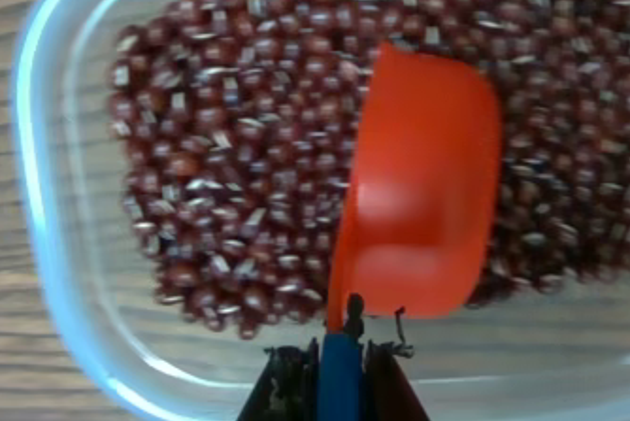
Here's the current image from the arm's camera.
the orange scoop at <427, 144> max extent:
5.5 cm
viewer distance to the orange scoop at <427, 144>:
12.3 cm
